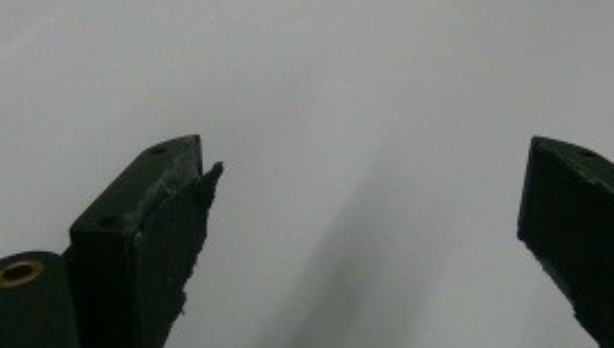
- Say the depth of the spot at (259,108). Use meters.
- 0.201m
- Need the farther of the spot at (57,299) and the spot at (68,169) from the camera.
- The spot at (68,169)
- Give me the depth of the spot at (147,328). Use meters.
- 0.073m
- What depth does the camera see the spot at (345,1) at? Use meters.
- 0.236m
- What's the depth to the spot at (111,104)? Use meters.
- 0.196m
- Camera distance of the spot at (266,158)? Use meters.
- 0.191m
